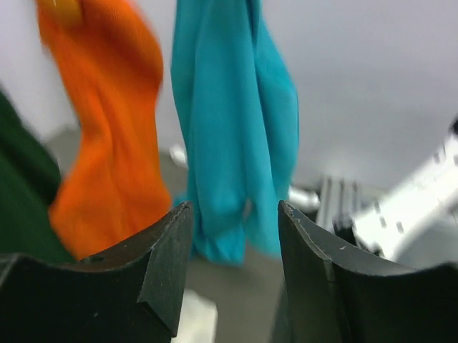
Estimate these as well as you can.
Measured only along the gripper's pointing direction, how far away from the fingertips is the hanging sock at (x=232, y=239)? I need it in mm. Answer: 133 millimeters along the approach axis.
